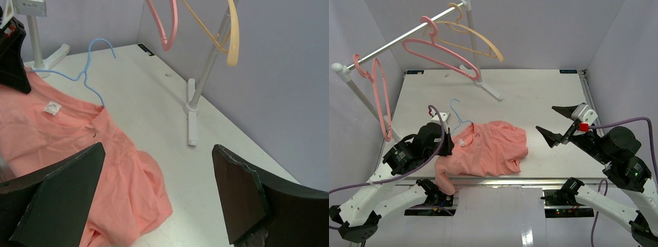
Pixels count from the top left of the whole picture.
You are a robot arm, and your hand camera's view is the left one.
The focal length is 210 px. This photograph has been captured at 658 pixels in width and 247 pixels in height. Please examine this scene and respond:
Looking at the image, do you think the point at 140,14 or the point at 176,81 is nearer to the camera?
the point at 176,81

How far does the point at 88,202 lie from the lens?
12.3cm

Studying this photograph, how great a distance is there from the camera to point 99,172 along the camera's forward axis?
14.5 cm

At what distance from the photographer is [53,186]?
8.3 centimetres

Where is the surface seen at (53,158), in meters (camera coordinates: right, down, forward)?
(-0.233, 0.073, 0.439)

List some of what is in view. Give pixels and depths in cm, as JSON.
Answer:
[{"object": "shirt", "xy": [59, 139], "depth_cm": 43.3}]

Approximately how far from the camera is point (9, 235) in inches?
2.49

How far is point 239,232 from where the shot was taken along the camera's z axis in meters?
0.098

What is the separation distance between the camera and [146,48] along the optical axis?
41.82 inches

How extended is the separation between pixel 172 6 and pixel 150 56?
59.9 cm

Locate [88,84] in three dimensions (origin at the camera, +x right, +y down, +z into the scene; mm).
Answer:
(-280, -143, 774)

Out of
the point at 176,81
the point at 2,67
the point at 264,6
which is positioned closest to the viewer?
the point at 2,67

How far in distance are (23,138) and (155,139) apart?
37.2 cm

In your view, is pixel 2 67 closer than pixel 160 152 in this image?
Yes

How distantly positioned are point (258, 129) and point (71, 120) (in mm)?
643

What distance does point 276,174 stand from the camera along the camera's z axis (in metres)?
0.719

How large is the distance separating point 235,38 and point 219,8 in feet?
1.202

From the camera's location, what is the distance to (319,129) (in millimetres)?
628
